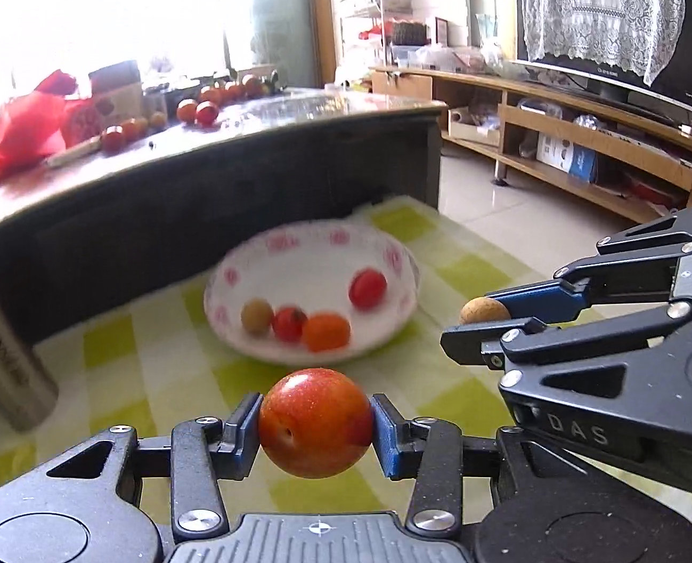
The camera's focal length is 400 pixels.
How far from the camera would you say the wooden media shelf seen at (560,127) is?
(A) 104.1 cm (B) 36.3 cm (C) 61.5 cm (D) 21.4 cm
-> A
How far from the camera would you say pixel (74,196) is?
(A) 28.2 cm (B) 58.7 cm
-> A
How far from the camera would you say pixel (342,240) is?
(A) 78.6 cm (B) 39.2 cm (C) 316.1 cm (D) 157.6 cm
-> B
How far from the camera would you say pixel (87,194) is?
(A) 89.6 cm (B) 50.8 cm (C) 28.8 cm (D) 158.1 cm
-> C
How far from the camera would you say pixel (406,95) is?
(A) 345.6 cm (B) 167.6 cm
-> B
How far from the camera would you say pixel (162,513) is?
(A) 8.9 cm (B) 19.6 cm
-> B
